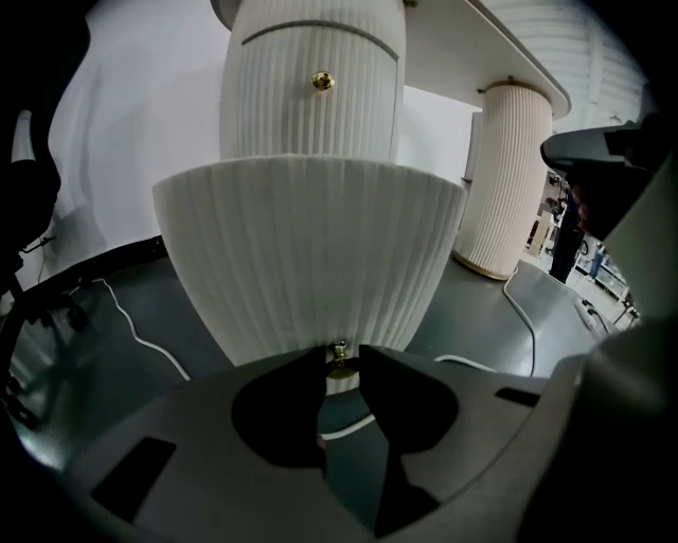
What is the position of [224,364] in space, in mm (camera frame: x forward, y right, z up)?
(196, -179, -145)

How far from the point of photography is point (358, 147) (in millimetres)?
185

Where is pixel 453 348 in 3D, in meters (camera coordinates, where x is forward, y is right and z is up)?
(0.248, 0.219, -0.147)

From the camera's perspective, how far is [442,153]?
0.754 meters

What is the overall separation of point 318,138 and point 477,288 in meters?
0.577

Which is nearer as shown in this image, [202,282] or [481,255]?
[202,282]

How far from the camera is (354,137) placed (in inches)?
6.85

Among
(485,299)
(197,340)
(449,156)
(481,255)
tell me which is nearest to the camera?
(197,340)

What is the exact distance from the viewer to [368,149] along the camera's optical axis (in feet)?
0.633

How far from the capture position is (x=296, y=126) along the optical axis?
15.0cm

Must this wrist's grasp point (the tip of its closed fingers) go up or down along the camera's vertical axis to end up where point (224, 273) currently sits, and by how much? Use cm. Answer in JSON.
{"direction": "up", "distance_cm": 5.3}

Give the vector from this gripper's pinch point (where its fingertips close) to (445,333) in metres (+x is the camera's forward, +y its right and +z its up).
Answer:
(0.169, 0.210, -0.074)

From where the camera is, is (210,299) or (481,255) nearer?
(210,299)

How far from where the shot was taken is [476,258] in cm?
48.0

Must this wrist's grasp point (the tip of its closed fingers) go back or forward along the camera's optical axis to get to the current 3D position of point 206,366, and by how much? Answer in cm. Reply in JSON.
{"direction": "forward", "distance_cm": 7.7}

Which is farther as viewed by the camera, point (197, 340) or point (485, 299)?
point (485, 299)

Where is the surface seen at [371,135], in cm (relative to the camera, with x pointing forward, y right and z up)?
(18.3, 4.6, 19.2)

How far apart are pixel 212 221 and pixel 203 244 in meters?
0.014

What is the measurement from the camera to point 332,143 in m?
0.170

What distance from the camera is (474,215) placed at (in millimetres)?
466

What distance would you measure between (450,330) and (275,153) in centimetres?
43.6

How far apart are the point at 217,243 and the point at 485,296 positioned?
0.608 m

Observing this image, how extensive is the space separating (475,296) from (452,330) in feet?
0.637

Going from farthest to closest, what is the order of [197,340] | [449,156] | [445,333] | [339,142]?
1. [449,156]
2. [445,333]
3. [197,340]
4. [339,142]

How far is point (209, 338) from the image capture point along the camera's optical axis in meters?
0.228

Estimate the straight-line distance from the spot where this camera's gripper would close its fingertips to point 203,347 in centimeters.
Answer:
27.4

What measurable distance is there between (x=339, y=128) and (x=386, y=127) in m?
0.090
